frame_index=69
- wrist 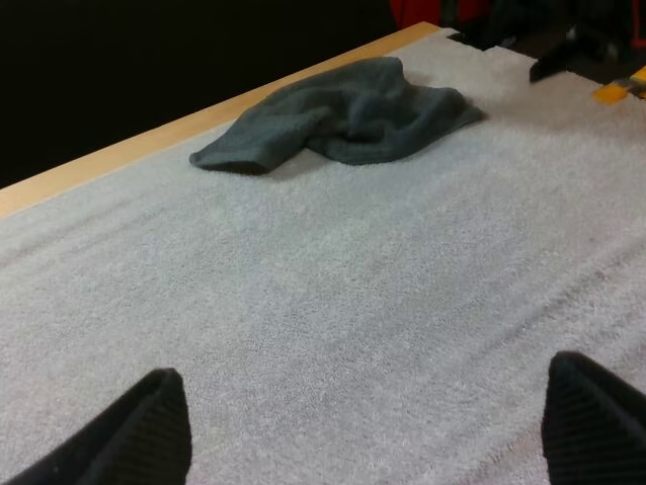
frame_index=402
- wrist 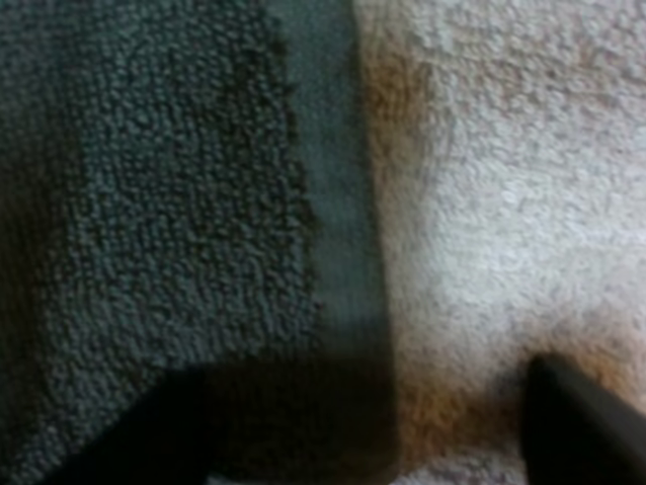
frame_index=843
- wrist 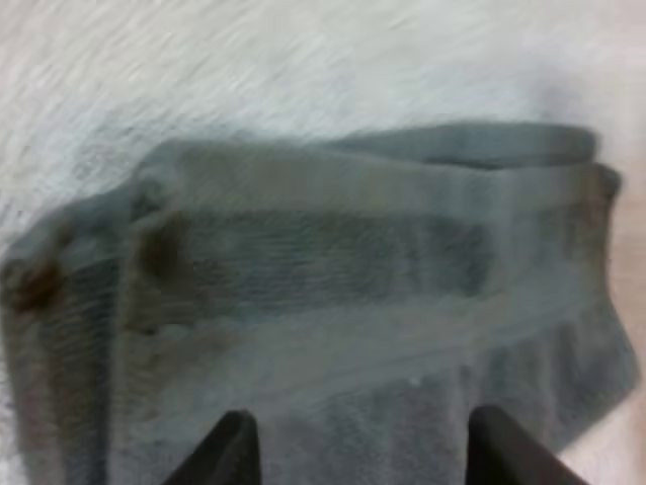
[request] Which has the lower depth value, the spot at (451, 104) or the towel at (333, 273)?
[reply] The towel at (333, 273)
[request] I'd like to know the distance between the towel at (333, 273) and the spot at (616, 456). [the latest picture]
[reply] 34.6 cm
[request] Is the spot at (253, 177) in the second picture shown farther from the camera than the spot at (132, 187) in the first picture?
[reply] Nope
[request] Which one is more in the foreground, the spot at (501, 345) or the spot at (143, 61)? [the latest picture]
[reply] The spot at (143, 61)
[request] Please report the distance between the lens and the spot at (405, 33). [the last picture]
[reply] 20.2 cm
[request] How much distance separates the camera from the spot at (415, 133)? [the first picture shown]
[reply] 66.4 cm
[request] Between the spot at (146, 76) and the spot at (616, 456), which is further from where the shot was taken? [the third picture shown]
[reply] The spot at (616, 456)
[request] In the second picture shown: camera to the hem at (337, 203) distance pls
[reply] 9.4 cm
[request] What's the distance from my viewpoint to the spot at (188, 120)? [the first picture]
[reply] 75.4 cm
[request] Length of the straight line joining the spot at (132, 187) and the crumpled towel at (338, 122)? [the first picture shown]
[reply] 23.0 cm
